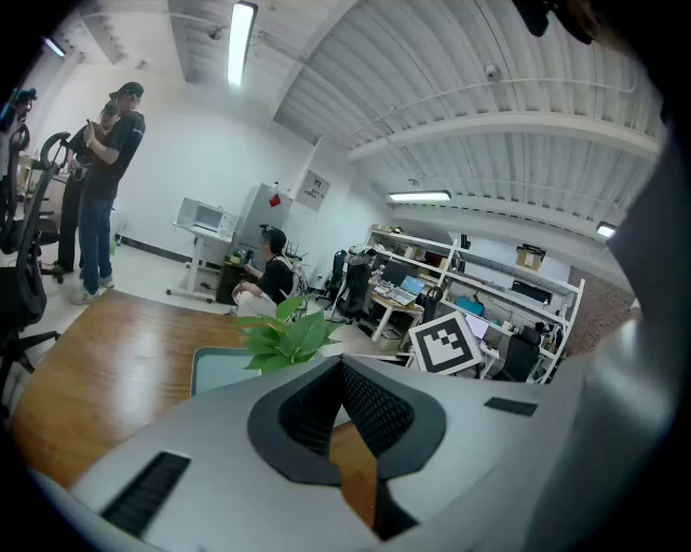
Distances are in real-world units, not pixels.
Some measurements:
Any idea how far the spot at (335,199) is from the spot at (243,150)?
~183 centimeters
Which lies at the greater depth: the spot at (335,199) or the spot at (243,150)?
The spot at (335,199)
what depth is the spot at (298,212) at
~265 centimeters
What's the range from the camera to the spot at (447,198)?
~222 centimeters
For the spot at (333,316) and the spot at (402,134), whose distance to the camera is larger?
The spot at (333,316)
